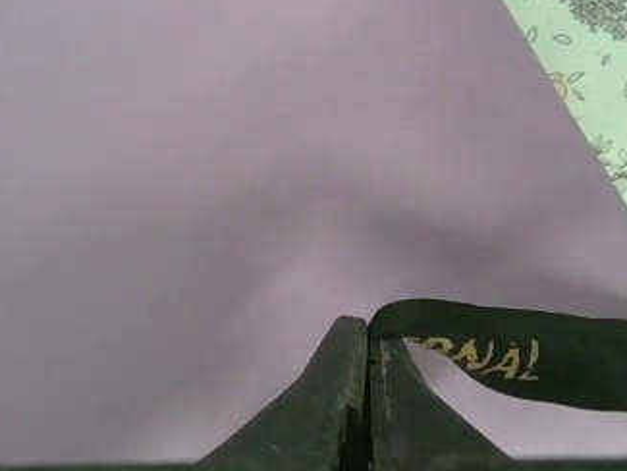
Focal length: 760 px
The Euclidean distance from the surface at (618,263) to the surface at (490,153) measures 5.3 centimetres.
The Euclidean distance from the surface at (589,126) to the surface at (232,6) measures 13.6 centimetres.
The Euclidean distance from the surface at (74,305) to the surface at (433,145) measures 10.5 centimetres.
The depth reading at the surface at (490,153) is 21.7 centimetres.
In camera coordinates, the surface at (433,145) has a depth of 21.3 centimetres.
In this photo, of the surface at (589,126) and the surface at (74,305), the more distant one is the surface at (589,126).
